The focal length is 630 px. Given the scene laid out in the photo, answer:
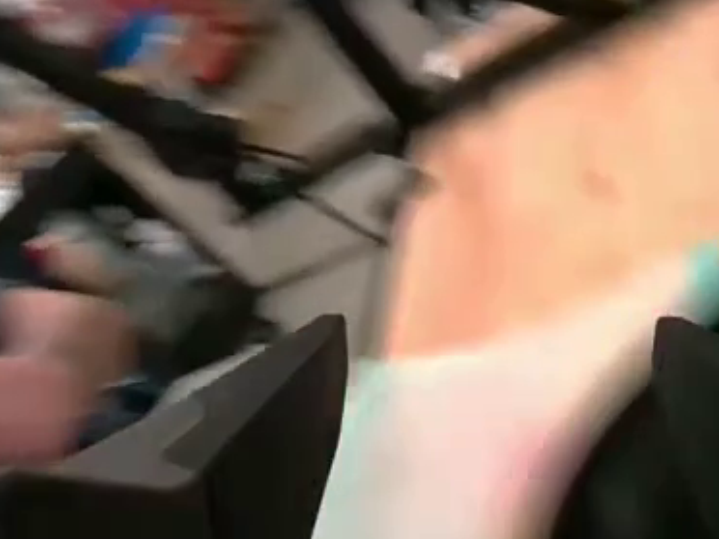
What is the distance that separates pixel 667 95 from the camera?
432mm

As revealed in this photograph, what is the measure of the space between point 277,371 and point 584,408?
26.9 centimetres

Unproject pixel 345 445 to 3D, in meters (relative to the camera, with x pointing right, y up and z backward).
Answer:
(-0.007, -0.113, -0.418)

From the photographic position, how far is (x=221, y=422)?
2.75 inches

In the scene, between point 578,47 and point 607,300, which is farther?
point 578,47

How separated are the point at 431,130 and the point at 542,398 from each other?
0.385 meters

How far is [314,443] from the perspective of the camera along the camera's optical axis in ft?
0.292

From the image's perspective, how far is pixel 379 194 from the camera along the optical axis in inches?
24.57

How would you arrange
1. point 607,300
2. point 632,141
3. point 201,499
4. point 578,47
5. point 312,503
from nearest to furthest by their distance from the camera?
1. point 201,499
2. point 312,503
3. point 607,300
4. point 632,141
5. point 578,47

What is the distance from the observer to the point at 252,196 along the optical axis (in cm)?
80.6

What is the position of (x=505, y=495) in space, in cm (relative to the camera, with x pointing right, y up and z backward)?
(7.4, -11.3, -31.2)

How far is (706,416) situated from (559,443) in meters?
0.241

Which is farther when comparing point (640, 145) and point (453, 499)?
point (640, 145)

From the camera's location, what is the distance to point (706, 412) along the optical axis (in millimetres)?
84

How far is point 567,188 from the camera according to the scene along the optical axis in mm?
440

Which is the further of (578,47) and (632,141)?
(578,47)

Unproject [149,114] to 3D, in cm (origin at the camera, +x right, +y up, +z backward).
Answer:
(-22.5, 17.0, -71.3)

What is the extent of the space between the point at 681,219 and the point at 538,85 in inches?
10.41

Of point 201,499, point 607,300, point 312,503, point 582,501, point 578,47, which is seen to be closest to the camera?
point 201,499

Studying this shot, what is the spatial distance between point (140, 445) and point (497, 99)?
0.591 m

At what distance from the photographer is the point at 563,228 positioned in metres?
0.415

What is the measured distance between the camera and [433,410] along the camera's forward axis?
0.385 meters

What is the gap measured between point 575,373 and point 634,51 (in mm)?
319
